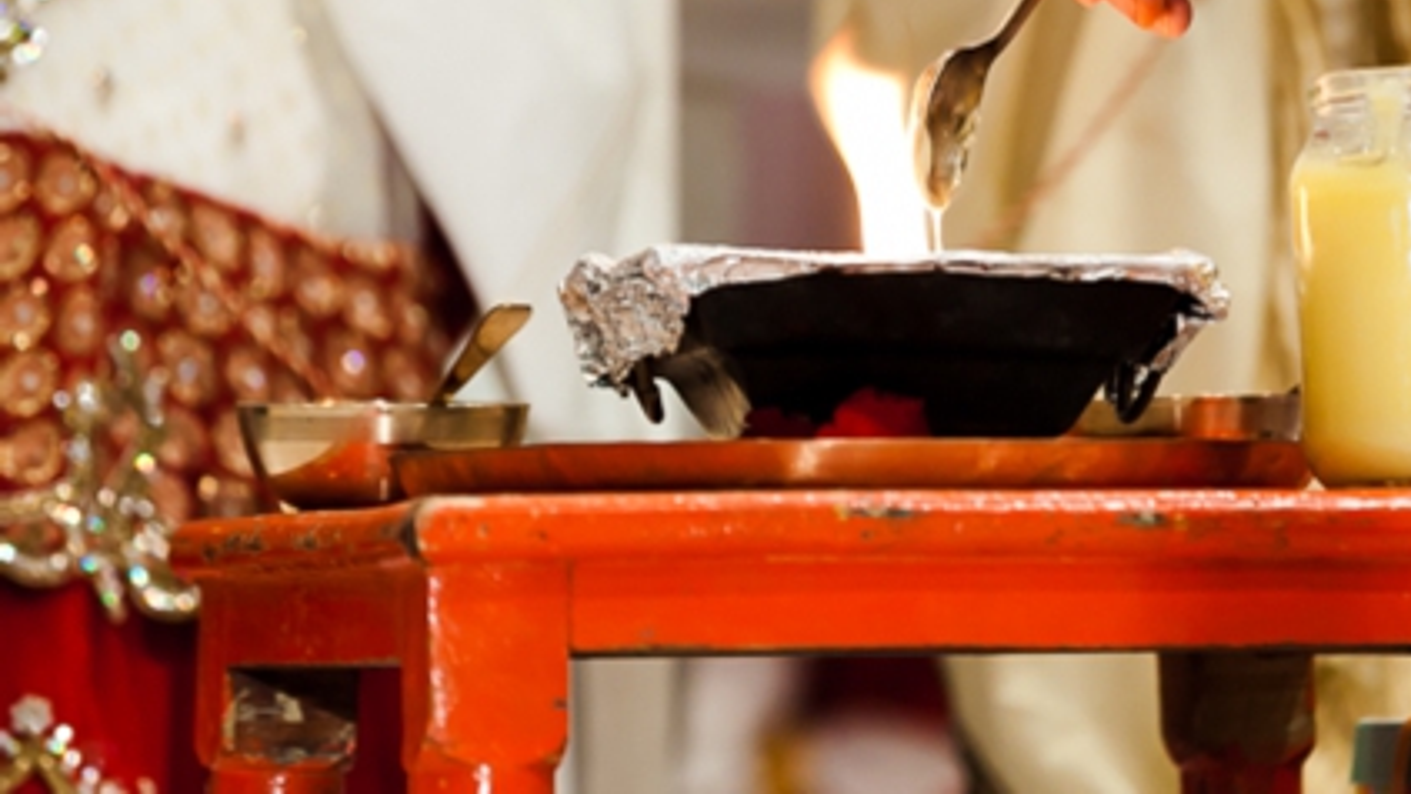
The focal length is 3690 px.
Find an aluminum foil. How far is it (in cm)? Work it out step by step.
Pixel: (682, 271)
Endpoints: (568, 305), (1215, 278)
Apparent size = sqrt((1215 - 568)**2 + (305 - 278)**2) = 648 px
Real size ~ 20.3 cm
Depth = focal length * real size / apparent size = 3690 * 20.3 / 648 = 115.6 cm
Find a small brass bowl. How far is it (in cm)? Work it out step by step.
Pixel: (361, 445)
Endpoints: (251, 458), (525, 422)
Apparent size = sqrt((525 - 251)**2 + (458 - 422)**2) = 276 px
Real size ~ 9.0 cm
Depth = focal length * real size / apparent size = 3690 * 9.0 / 276 = 120.3 cm
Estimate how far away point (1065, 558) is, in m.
1.09
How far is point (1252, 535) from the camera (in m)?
1.10
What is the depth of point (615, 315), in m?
1.16
